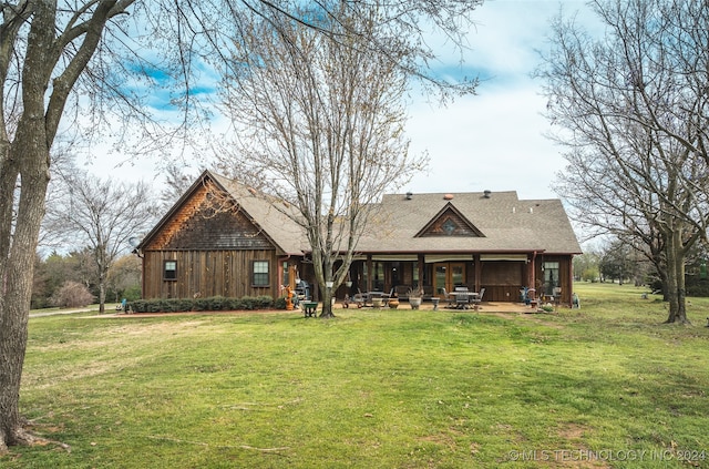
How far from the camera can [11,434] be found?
4.91m

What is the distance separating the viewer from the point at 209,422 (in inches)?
225

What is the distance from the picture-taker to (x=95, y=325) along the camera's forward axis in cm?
1773

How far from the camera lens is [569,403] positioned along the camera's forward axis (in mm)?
6535

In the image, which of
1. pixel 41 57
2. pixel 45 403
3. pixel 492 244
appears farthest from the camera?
pixel 492 244

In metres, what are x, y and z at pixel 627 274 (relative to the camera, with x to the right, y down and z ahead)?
(32.56, 4.76, 53.66)

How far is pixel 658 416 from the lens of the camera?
235 inches

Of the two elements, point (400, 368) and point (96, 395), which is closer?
point (96, 395)

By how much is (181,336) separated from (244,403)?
800 centimetres

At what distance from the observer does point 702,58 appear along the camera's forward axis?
8.35 metres

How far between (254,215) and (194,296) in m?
5.10

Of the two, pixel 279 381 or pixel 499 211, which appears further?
pixel 499 211

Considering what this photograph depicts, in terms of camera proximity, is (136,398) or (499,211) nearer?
(136,398)

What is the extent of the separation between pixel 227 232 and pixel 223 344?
39.2 ft

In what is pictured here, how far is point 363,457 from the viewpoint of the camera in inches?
184

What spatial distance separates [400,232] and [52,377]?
19.7 meters

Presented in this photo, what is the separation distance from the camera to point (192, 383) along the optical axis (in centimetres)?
770

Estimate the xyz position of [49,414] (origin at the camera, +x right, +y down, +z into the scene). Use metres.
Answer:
(-4.11, 2.42, 6.06)

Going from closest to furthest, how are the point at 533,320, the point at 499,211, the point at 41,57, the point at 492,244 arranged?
1. the point at 41,57
2. the point at 533,320
3. the point at 492,244
4. the point at 499,211

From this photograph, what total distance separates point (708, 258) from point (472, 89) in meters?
37.6

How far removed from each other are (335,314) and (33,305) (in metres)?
29.8

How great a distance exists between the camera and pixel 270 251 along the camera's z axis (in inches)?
891

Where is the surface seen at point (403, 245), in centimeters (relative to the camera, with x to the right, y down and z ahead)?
(262, 59, 2389)
